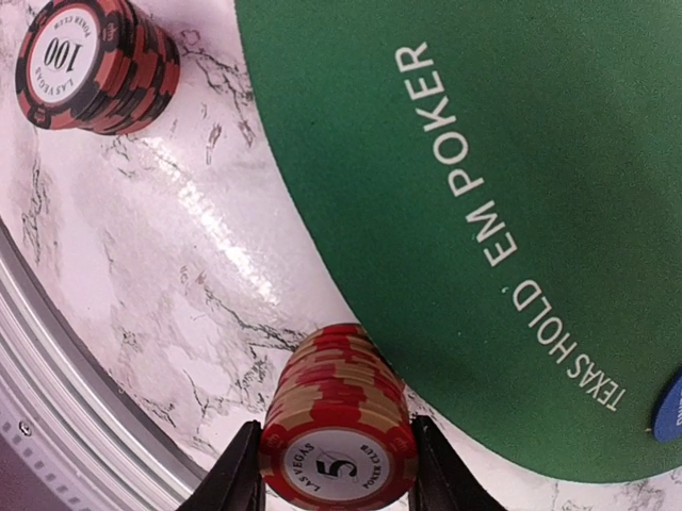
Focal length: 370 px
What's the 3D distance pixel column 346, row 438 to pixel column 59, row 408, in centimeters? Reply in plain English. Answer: That's roughly 16.1 centimeters.
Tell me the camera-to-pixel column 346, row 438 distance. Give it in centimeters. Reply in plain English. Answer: Close to 7.5 centimeters.
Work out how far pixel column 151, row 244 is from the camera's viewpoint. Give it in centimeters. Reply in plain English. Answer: Around 11.5 centimeters.
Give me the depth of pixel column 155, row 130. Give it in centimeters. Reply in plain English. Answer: Maybe 10.6 centimeters.
